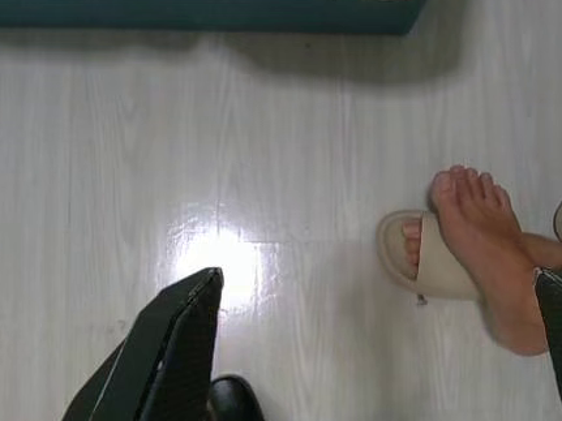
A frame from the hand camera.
(1) the camera and the beige slipper seen at (x=445, y=263) more than 50 centimeters apart?
(A) Yes
(B) No
Solution: (A) Yes
(2) Determine the distance from the point at (x=359, y=391) to the beige slipper seen at (x=445, y=263).
(A) 8.8 centimeters
(B) 19.2 centimeters
(C) 41.8 centimeters
Solution: (B) 19.2 centimeters
(3) Depth estimate for the point at (x=262, y=241), please.
(A) 67.7 centimeters
(B) 32.0 centimeters
Solution: (A) 67.7 centimeters
(4) how far away is the point at (x=340, y=300) from the point at (x=262, y=241)
(A) 40.2 centimeters
(B) 12.4 centimeters
(C) 22.3 centimeters
(D) 72.4 centimeters
Solution: (B) 12.4 centimeters
(5) Give the depth of the point at (x=245, y=392) relative to the camera.
(A) 119.4 centimeters
(B) 61.0 centimeters
Solution: (B) 61.0 centimeters
(6) What depth does the camera see the point at (x=80, y=314) at?
(A) 20.9 centimeters
(B) 11.6 centimeters
(C) 37.6 centimeters
(D) 67.8 centimeters
Solution: (D) 67.8 centimeters
(7) Distance of the point at (x=340, y=300) from the lens?
(A) 38.9 centimeters
(B) 67.0 centimeters
Solution: (B) 67.0 centimeters
(8) depth of the point at (x=359, y=391)
(A) 64.8 centimeters
(B) 112.3 centimeters
Solution: (A) 64.8 centimeters
